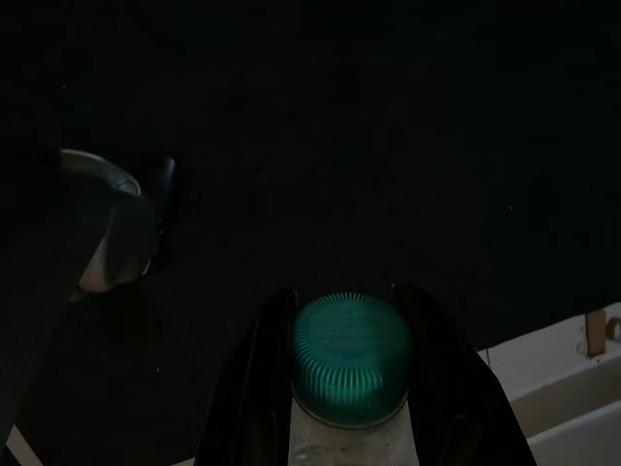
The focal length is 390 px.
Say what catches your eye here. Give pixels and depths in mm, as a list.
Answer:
- ribbed green cap [351,359]: 76 mm

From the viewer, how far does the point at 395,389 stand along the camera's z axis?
0.075 m

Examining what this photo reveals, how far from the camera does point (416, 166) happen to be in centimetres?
65.1

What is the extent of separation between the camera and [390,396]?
74 millimetres

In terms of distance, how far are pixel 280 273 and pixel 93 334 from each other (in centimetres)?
30.6

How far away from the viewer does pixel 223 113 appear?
1.924 ft

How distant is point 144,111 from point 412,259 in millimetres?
490

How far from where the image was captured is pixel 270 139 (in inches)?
23.88

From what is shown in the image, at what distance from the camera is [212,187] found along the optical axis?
0.612 metres

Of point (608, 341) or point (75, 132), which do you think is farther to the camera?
point (608, 341)

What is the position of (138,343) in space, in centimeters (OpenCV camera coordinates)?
(-27.5, 18.8, 62.1)

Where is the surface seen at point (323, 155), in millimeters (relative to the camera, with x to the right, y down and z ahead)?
(21, -111, 621)

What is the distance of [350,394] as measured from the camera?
0.073 meters

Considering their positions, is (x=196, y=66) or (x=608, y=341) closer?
(x=196, y=66)

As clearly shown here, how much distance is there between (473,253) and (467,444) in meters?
0.694

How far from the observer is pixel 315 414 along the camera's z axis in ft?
0.252

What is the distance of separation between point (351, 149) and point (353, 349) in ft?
1.876
